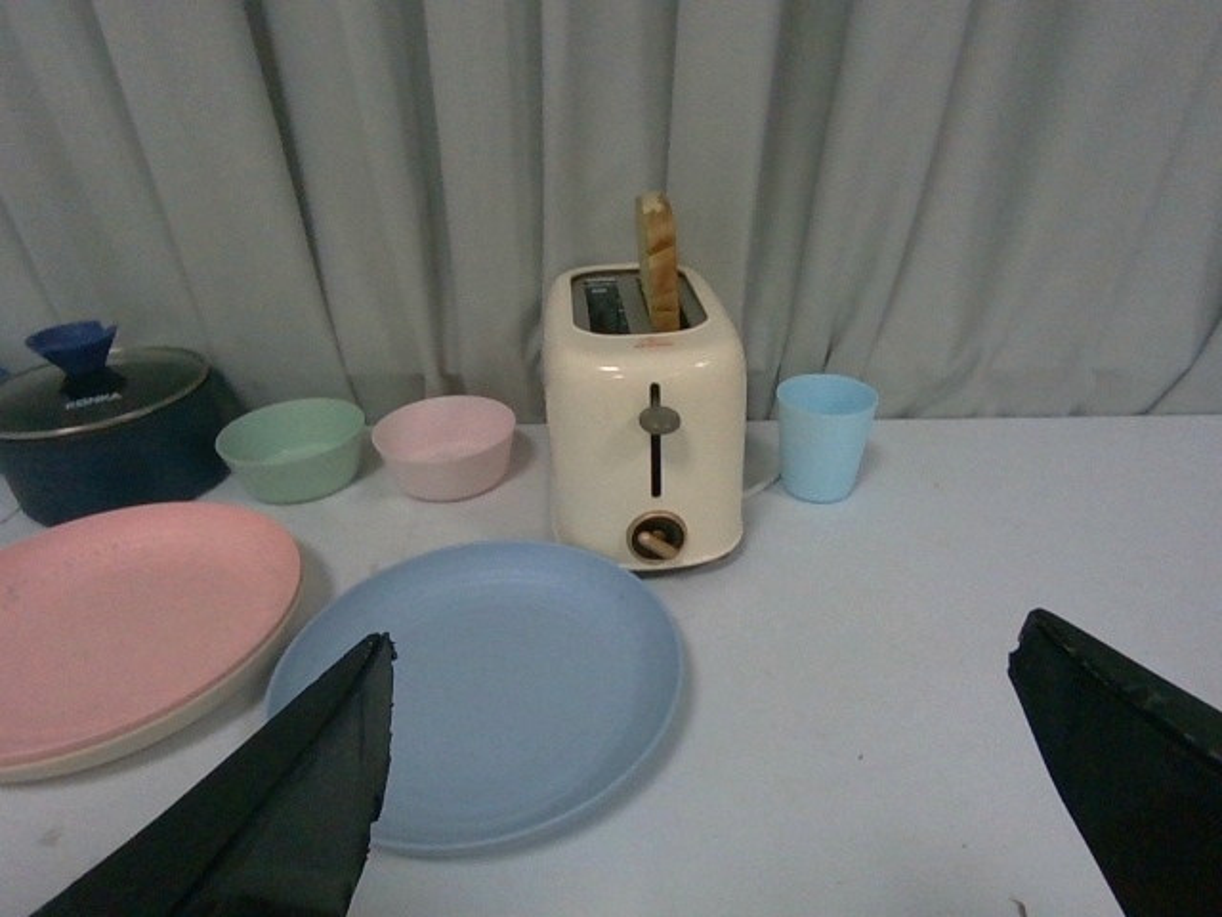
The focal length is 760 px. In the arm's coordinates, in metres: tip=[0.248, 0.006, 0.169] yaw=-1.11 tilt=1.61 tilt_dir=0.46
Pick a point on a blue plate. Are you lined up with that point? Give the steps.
Blue plate: pixel (489, 684)
Where the gripper would land if it went straight down: below the image
Error right in the image ≈ -0.087 m
Error up in the image ≈ 0.251 m
Image right, in the arm's axes = (cos(yaw), sin(yaw)) = (cos(-1.11), sin(-1.11)) = (0.445, -0.896)
Image up, in the arm's axes = (-sin(yaw), cos(yaw)) = (0.896, 0.445)
Move = error right × image right + error up × image up = -0.087 × (0.445, -0.896) + 0.251 × (0.896, 0.445) = (0.186, 0.190) m
New position = tip + move = (0.248, 0.006) + (0.186, 0.190) = (0.434, 0.196) m
Distance to move = √(0.186² + 0.190²) = 0.266 m
Lined up (within 0.02 m)? 0.266 ≥ 0.02, so no
